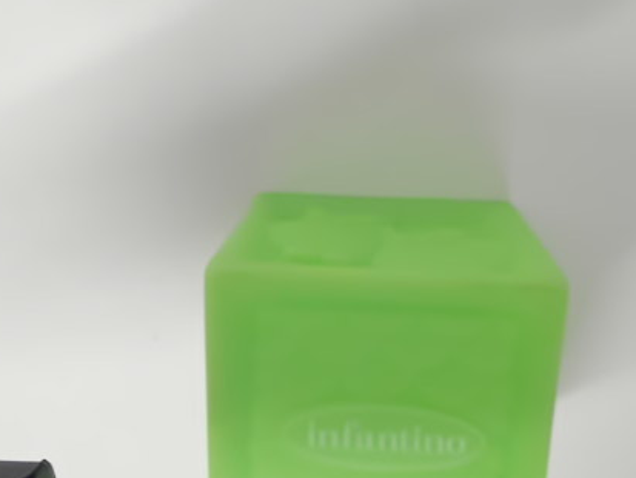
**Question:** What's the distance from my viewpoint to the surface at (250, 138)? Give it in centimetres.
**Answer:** About 16.1 centimetres

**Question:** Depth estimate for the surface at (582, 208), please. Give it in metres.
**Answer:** About 0.158 metres

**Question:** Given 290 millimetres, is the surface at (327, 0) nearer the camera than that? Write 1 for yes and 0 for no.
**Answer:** 1

